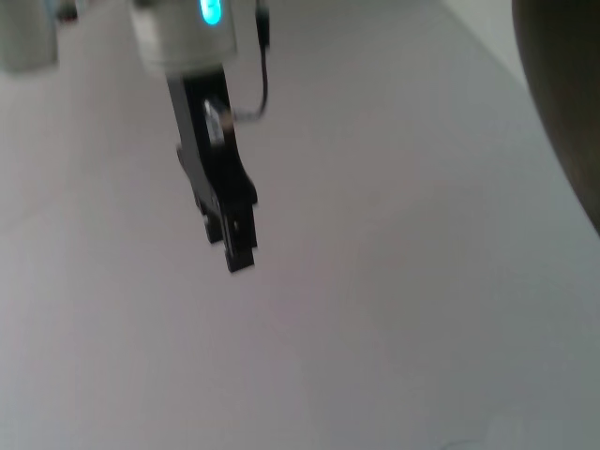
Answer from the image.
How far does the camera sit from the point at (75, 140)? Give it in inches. Estimated at 31.3in.
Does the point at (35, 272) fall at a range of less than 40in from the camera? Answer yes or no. Yes
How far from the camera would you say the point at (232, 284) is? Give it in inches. That's 25.3in.
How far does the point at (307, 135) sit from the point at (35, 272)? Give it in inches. Roughly 14.7in in a straight line.
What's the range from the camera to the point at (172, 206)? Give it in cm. The point at (172, 206) sits about 71.0cm away.
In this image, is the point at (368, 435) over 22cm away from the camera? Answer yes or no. Yes
